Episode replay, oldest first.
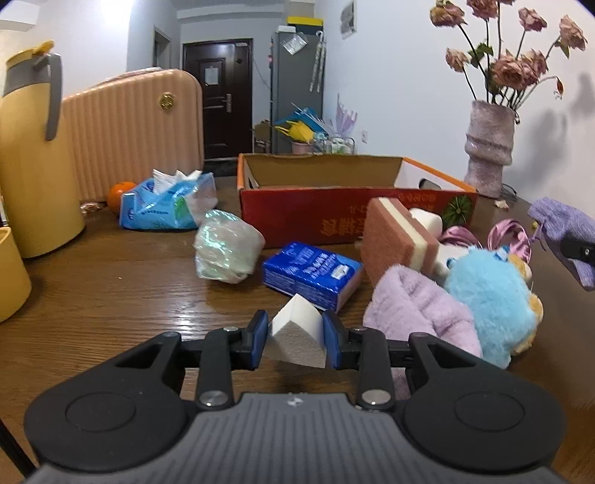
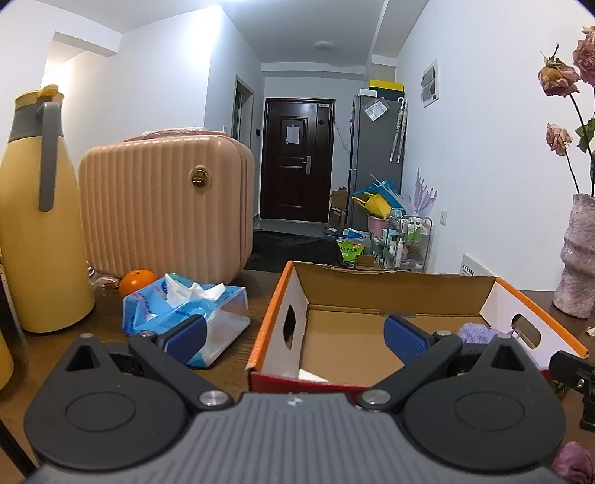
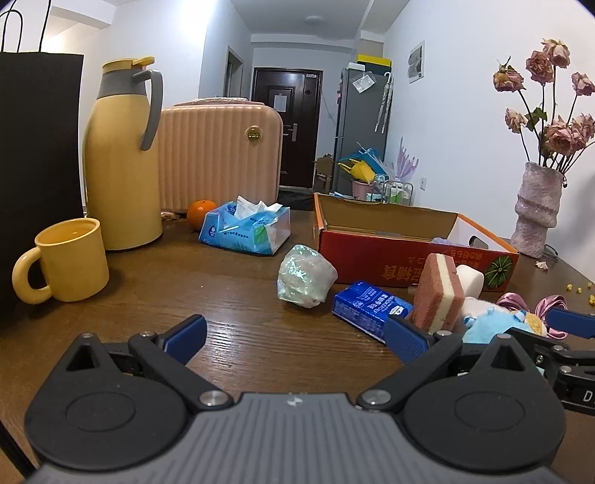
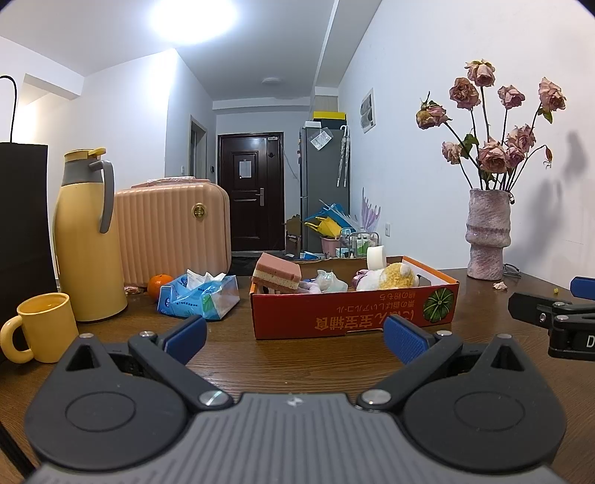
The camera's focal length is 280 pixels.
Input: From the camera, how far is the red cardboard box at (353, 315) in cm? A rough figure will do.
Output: About 39 centimeters
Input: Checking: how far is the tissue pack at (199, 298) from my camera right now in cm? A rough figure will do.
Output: About 46 centimeters
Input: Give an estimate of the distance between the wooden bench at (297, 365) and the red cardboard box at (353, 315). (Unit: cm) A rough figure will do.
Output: About 11 centimeters
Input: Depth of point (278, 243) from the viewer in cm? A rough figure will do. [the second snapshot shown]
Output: About 126 centimeters
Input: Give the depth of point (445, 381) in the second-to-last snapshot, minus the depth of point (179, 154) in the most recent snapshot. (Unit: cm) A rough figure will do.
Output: -295 centimeters
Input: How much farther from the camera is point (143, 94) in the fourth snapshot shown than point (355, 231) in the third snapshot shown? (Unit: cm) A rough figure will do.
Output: 184 centimeters
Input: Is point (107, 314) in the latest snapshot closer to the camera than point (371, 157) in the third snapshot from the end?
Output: Yes
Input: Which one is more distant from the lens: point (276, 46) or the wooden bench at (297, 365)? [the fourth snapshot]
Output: Point (276, 46)
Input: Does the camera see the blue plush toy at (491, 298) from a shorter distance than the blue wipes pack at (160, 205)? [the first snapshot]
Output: Yes
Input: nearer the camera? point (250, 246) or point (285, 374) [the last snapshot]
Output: Point (285, 374)
